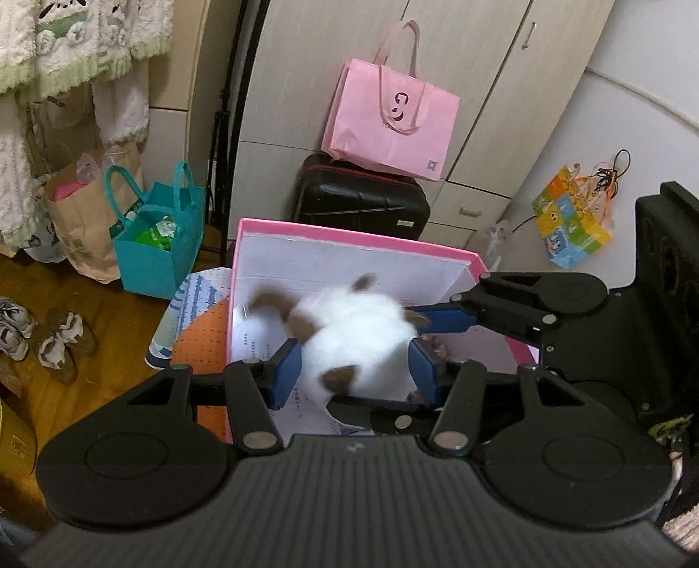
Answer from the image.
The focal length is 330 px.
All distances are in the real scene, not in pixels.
measured distance the point at (511, 182) to the point at (140, 433)	52.4 inches
closer: the point at (484, 93) or the point at (297, 501)	the point at (297, 501)
the point at (477, 322) depth	7.2 inches
the point at (511, 182) camera distance	44.9 inches
real distance the point at (218, 39) to the point at (484, 93)	33.6 inches
the point at (218, 39) depth (from camera)	30.2 inches
the point at (140, 433) depth value	2.1 inches
the point at (403, 154) z distance from camera	32.0 inches
